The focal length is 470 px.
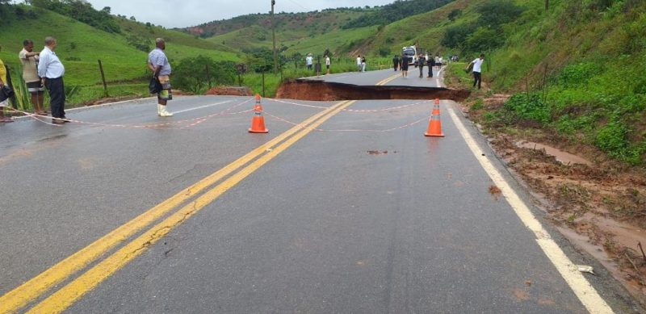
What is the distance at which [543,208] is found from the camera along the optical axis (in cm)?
471

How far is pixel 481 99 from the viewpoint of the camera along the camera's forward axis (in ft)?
48.5

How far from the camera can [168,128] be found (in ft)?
30.3

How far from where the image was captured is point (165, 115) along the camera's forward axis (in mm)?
11078

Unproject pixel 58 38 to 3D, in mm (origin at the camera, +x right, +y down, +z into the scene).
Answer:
(-41381, -18574, 73875)

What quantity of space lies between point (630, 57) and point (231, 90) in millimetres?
17272

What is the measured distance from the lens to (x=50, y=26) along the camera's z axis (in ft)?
252

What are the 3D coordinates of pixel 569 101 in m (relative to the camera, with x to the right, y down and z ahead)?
(5.33, -1.20, 10.20)

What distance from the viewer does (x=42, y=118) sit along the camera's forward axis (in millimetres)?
10805

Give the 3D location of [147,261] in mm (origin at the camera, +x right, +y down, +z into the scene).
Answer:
(-1231, 736, 3309)

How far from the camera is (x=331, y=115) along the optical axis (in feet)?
38.2

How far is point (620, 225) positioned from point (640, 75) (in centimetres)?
642

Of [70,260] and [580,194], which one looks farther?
[580,194]

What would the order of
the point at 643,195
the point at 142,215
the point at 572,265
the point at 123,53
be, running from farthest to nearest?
the point at 123,53 → the point at 643,195 → the point at 142,215 → the point at 572,265

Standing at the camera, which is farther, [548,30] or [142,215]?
[548,30]

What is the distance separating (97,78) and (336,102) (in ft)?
145

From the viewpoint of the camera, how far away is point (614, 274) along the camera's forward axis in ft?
10.8

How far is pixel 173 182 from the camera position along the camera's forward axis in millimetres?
5305

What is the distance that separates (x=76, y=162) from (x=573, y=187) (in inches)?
246

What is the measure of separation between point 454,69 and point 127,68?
132 feet

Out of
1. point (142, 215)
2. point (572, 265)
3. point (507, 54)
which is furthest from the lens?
point (507, 54)

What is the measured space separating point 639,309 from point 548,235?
1.17 meters

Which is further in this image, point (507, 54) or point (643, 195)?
point (507, 54)
